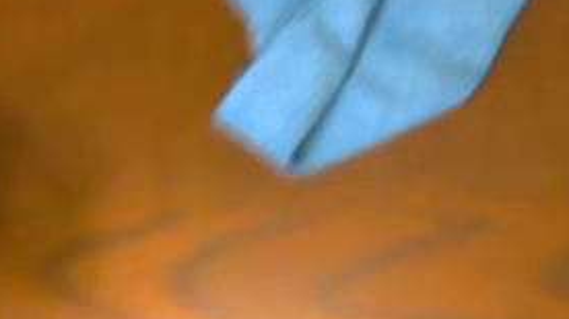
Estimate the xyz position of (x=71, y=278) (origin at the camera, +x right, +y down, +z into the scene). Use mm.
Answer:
(-142, 81, 475)

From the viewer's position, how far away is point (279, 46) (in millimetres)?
415

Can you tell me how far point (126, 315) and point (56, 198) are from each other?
3.82 inches

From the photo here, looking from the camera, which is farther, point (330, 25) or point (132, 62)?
point (132, 62)

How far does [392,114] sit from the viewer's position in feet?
1.350

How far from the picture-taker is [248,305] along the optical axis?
431 mm

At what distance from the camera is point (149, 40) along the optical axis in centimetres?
47.6

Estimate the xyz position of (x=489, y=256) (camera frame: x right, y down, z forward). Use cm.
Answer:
(12.2, 5.7, 38.5)

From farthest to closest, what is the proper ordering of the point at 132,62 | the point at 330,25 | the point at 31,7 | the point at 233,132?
the point at 31,7 > the point at 132,62 > the point at 233,132 > the point at 330,25

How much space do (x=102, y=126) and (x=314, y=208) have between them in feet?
0.538

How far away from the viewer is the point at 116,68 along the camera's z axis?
48.2cm

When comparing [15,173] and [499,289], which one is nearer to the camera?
[499,289]

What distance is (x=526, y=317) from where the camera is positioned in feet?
1.227

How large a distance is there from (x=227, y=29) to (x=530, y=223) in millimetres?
234

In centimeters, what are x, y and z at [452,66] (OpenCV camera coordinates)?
(10.4, -5.7, 40.2)

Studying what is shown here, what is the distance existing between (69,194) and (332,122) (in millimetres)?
194

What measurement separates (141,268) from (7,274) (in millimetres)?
103

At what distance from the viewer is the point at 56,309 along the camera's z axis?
47.6cm

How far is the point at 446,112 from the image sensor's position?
1.322 ft

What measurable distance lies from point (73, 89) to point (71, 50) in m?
0.029

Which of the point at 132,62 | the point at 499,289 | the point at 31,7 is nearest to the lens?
the point at 499,289

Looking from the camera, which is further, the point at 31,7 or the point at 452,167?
the point at 31,7

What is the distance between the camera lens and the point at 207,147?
1.486 feet
